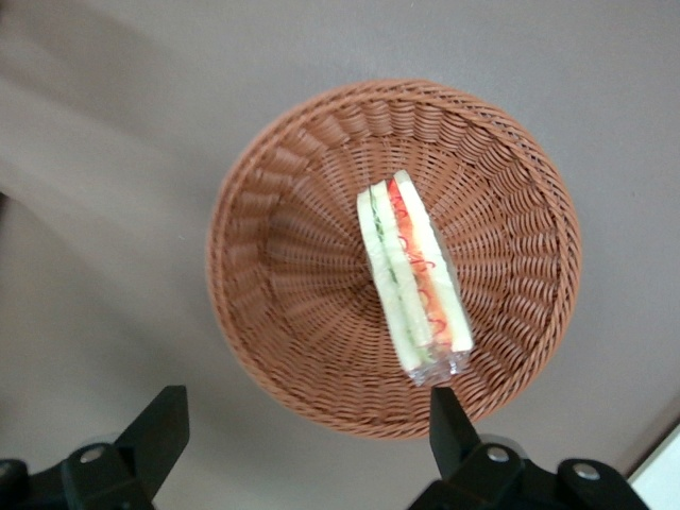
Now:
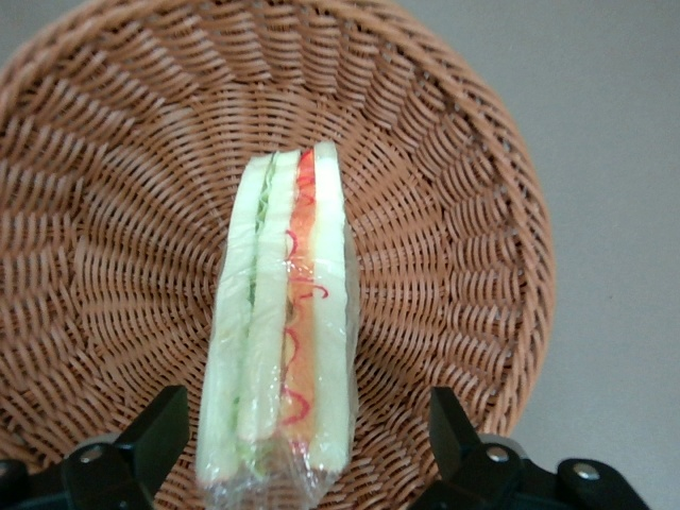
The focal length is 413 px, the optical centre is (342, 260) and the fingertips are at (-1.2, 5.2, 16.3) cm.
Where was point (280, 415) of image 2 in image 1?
[433, 331]
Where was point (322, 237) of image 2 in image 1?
[420, 234]
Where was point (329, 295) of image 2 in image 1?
[436, 265]
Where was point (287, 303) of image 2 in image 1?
[414, 276]
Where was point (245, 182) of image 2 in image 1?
[361, 212]
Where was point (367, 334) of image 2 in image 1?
[462, 277]
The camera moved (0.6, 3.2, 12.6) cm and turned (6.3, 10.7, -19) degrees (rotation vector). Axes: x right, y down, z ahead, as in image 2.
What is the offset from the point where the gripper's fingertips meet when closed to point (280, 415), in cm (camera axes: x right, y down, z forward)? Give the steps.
Match in image 1: (433, 331)
Lens distortion: small
With the camera's turn undone = (433, 331) rotated by (-6.3, -10.7, 19) degrees = (322, 390)
Shift in x = 322 − 280 = 42 px
Pixels from centre = 322 − 342 = -20 px
Depth = (focal length × move right − pixels from centre × move ahead) ÷ shift = (413 × 0.6 − (-20) × 12.6) ÷ 42 = (247.8 − (-252)) ÷ 42 = 499.8 ÷ 42 = 11.9 cm
Right of the camera = (x − centre x) × depth ÷ focal length = (280 − 342) × 11.9 ÷ 413 = -1.8 cm
Down from the camera = (y − centre y) × depth ÷ focal length = (415 − 260) × 11.9 ÷ 413 = 4.5 cm
Offset = (right, down, depth) − fingertips = (-1.8, 4.5, 11.9) − (-1.2, 5.2, 16.3) = (-0.6, -0.7, -4.4) cm
If I closed now, would that point be between the fingertips? maybe
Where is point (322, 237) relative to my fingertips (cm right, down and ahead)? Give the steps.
Match in image 1: (420, 234)
Lens distortion: small
With the camera's turn undone = (420, 234) rotated by (-6.3, -10.7, 19) degrees = (340, 293)
Shift in y = 293 − 237 = 56 px
Pixels from centre = 293 − 260 = 33 px
Depth = (focal length × move down − pixels from centre × move ahead) ÷ shift = (413 × 3.2 − 33 × 12.6) ÷ 56 = (1321.6 − 415.8) ÷ 56 = 905.8 ÷ 56 = 16.2 cm
Right of the camera = (x − centre x) × depth ÷ focal length = (322 − 342) × 16.2 ÷ 413 = -0.8 cm
Down from the camera = (y − centre y) × depth ÷ focal length = (237 − 260) × 16.2 ÷ 413 = -0.9 cm
Offset = (right, down, depth) − fingertips = (-0.8, -0.9, 16.2) − (-1.2, 5.2, 16.3) = (0.4, -6.1, -0.1) cm
If I closed now, would that point be between the fingertips? no
